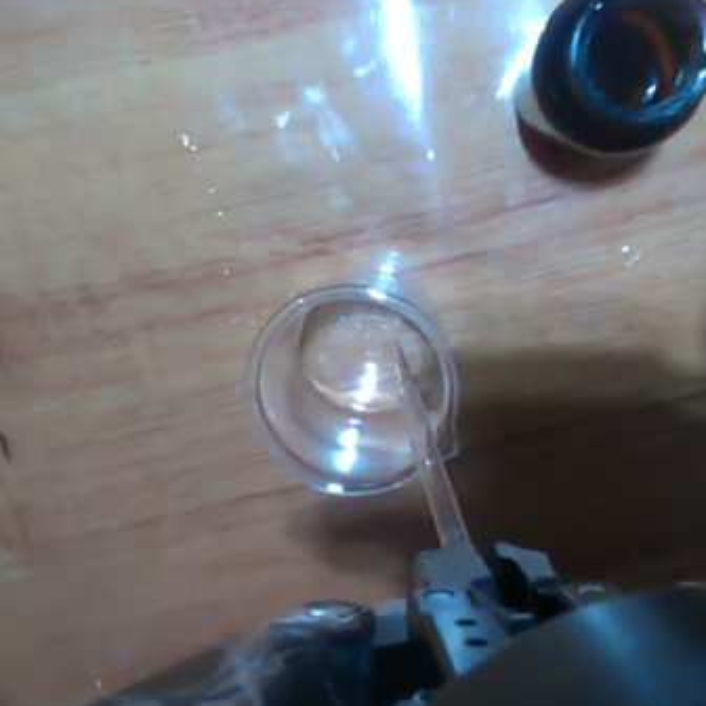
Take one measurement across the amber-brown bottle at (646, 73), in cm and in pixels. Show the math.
Actual size ≈ 5.2 cm
Opposite edges: (546, 29), (703, 98)
Apparent size = √((703 − 546)² + (98 − 29)²) = 171 px
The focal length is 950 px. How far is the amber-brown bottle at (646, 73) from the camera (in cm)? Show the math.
Distance = focal length × actual size ÷ apparent size = 950 × 5.2 ÷ 171 = 28.9 cm
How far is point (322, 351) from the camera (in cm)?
40.3
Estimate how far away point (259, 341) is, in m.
0.404
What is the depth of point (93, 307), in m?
0.411
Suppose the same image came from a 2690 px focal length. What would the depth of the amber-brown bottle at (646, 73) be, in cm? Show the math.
Distance = focal length × actual size ÷ apparent size = 2690 × 5.2 ÷ 171 = 81.8 cm
